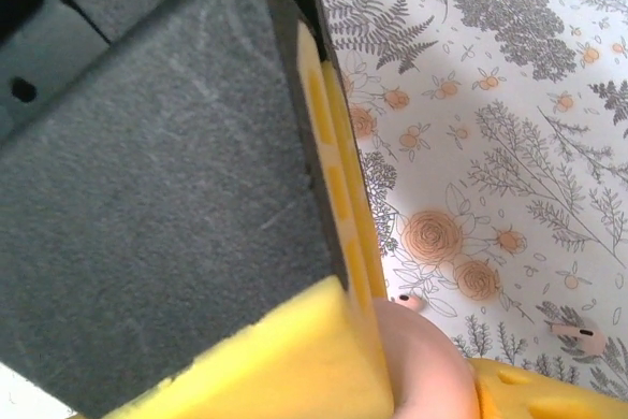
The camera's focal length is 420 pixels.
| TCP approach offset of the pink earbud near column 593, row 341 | 14 cm |
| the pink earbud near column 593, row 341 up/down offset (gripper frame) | 11 cm down |
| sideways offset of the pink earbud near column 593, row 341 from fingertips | 16 cm to the right |
